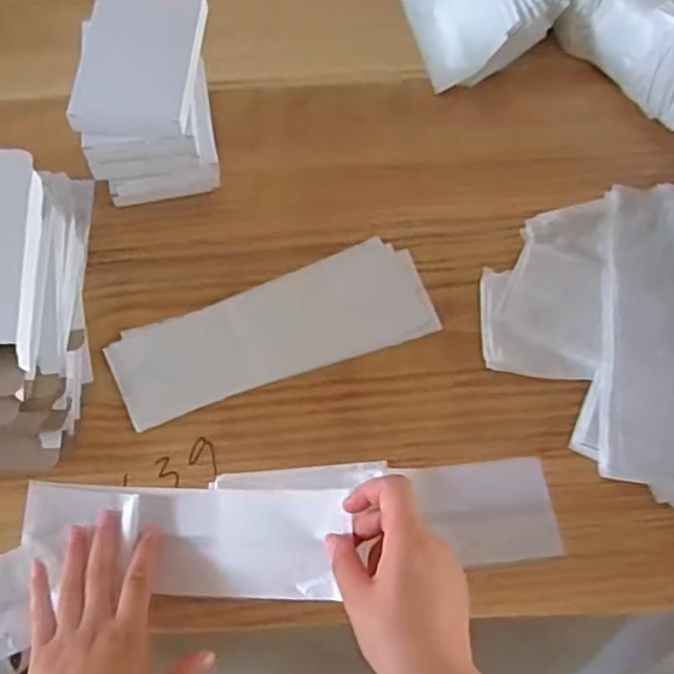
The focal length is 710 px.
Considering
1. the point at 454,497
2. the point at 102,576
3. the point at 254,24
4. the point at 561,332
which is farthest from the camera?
the point at 254,24

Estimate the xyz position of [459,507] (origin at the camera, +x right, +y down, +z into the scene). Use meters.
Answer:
(0.089, 0.128, 0.524)

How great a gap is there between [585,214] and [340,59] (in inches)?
10.51

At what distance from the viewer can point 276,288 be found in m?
0.57

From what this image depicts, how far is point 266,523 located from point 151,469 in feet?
0.33

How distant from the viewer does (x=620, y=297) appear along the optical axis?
1.957 feet

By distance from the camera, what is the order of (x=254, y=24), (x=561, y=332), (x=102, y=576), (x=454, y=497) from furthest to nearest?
1. (x=254, y=24)
2. (x=561, y=332)
3. (x=454, y=497)
4. (x=102, y=576)

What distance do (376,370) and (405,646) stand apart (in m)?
0.23

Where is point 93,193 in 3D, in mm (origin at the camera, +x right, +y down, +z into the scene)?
(-211, -121, 604)

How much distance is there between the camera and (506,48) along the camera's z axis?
2.171 ft

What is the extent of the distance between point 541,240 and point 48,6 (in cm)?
52.0

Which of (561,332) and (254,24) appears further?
(254,24)

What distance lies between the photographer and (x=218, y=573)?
476 mm

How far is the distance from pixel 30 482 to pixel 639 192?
0.56 m

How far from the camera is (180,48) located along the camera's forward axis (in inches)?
21.34

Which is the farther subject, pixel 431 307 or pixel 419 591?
pixel 431 307

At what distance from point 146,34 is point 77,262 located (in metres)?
0.18

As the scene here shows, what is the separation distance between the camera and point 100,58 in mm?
537

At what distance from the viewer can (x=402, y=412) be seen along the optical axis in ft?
1.84

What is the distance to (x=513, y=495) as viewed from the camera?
20.92 inches

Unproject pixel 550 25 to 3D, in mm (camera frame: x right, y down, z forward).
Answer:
(186, -273, 669)

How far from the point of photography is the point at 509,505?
52.8 centimetres

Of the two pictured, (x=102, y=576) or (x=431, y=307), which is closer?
(x=102, y=576)
